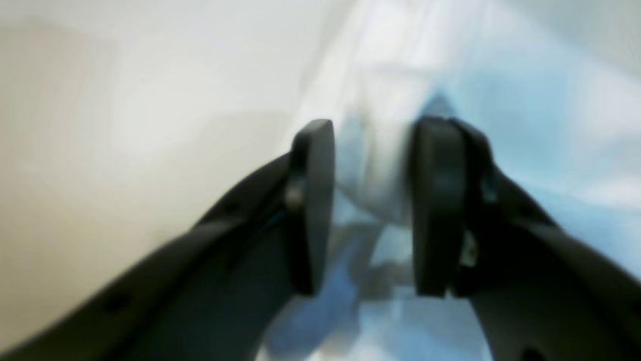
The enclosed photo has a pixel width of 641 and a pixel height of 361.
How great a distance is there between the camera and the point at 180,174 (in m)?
0.133

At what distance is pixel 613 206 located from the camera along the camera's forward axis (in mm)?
128

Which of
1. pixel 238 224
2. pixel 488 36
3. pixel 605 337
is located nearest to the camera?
pixel 605 337

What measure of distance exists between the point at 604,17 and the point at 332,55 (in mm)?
91

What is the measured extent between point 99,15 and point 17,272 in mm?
79

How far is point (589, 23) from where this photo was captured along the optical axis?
0.121 meters

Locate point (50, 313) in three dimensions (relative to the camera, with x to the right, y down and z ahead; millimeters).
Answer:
(-79, 39, 138)

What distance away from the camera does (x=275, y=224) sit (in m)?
0.085

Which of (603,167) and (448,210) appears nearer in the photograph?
(448,210)

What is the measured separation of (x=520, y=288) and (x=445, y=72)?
71mm

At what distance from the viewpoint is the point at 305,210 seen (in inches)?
3.42

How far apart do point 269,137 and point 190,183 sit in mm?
28

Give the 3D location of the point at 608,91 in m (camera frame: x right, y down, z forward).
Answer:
(0.096, -0.030, 0.123)

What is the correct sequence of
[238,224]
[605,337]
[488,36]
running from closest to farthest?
[605,337], [238,224], [488,36]

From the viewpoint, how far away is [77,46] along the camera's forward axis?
130mm

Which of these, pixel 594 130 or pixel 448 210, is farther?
pixel 594 130

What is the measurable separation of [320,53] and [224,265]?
0.250 feet

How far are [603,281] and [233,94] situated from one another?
10.7 centimetres

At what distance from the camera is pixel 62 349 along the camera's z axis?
56 millimetres

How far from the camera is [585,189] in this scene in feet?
0.423

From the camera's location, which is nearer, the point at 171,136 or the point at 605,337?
the point at 605,337

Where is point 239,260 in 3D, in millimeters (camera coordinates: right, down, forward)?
(-14, 14, 77)

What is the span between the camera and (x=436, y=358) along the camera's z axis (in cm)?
12.8
